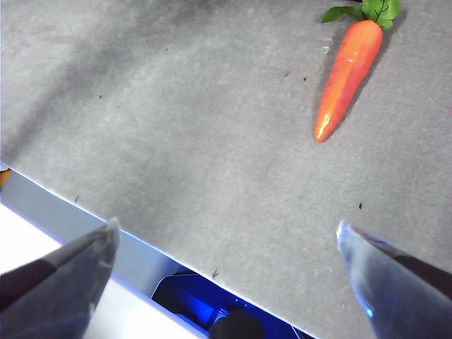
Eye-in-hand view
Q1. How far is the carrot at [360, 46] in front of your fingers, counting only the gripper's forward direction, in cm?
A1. Around 24.5 centimetres

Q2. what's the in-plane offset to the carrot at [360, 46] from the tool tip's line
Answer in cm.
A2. 13.6 centimetres right, 7.1 centimetres up

